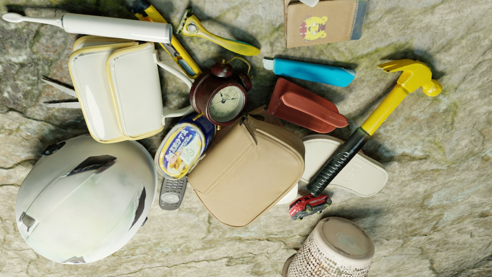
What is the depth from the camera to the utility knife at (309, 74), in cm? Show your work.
Opposite edges: (262, 63), (353, 79)
Physical span parallel to the image plane ~ 15.3 cm
Span in pixels = sqrt((353 - 262)**2 + (79 - 63)**2) = 92 px
Focal length ~ 350 px
Depth = focal length * physical span / span in pixels = 350 * 15.3 / 92 = 58.2 cm
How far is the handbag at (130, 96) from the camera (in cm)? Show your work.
Opposite edges: (73, 84), (191, 84)
Physical span parallel to the image plane ~ 18.2 cm
Span in pixels = 191 - 73 = 118 px
Depth = focal length * physical span / span in pixels = 350 * 18.2 / 118 = 54.0 cm
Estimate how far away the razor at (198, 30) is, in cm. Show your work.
Opposite edges: (179, 24), (260, 51)
Physical span parallel to the image plane ~ 12.8 cm
Span in pixels = sqrt((260 - 179)**2 + (51 - 24)**2) = 85 px
Depth = focal length * physical span / span in pixels = 350 * 12.8 / 85 = 52.7 cm
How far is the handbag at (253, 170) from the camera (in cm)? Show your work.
Opposite edges: (291, 132), (210, 213)
Physical span parallel to the image plane ~ 20.0 cm
Span in pixels = sqrt((291 - 210)**2 + (213 - 132)**2) = 115 px
Depth = focal length * physical span / span in pixels = 350 * 20.0 / 115 = 60.9 cm
